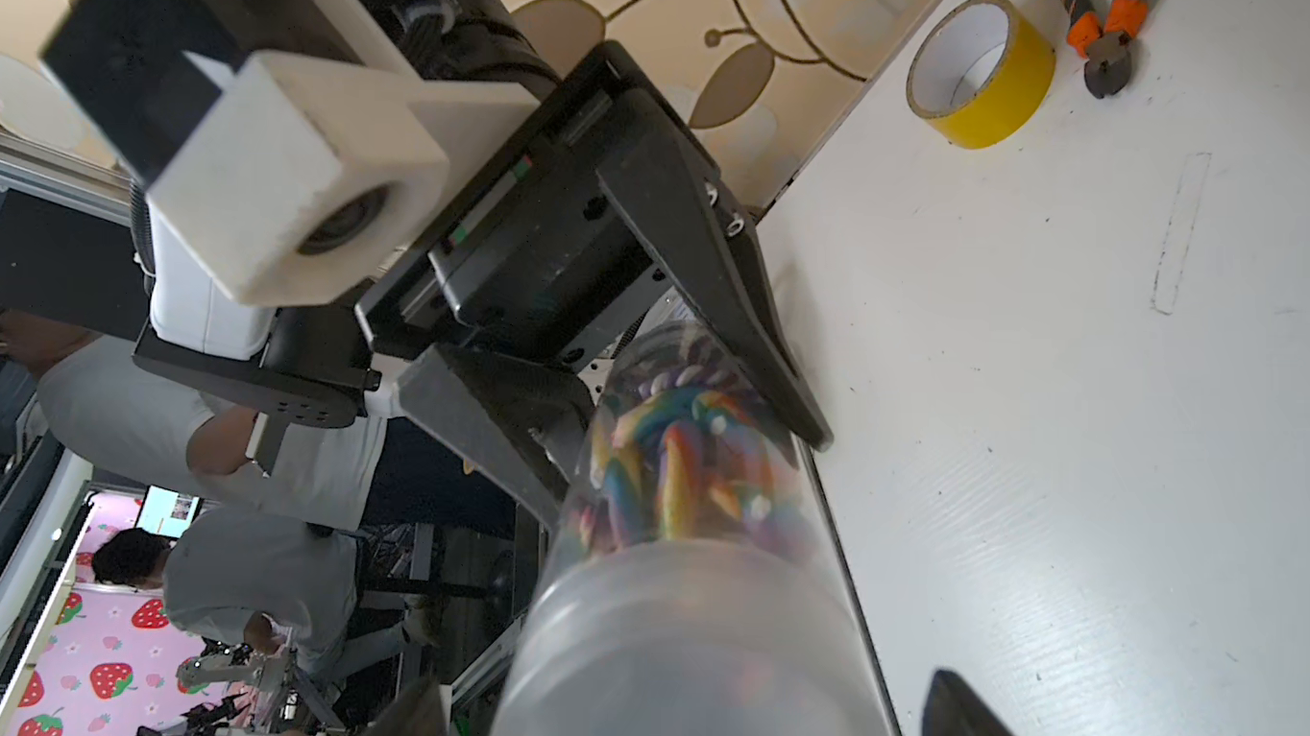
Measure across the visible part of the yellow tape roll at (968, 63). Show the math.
Real size ≈ 10.1 cm
Opposite edges: (933, 28), (1026, 121)
Size in the image = √((1026 - 933)² + (121 - 28)²) = 132 px
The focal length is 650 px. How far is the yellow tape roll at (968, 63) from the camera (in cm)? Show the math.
Distance from the camera = focal length · real size / size in the image = 650 · 10.1 / 132 = 49.7 cm
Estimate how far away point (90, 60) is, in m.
0.086
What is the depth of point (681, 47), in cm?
64.5
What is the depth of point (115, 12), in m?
0.085
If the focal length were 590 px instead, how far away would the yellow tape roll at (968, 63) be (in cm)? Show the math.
Distance from the camera = focal length · real size / size in the image = 590 · 10.1 / 132 = 45.1 cm
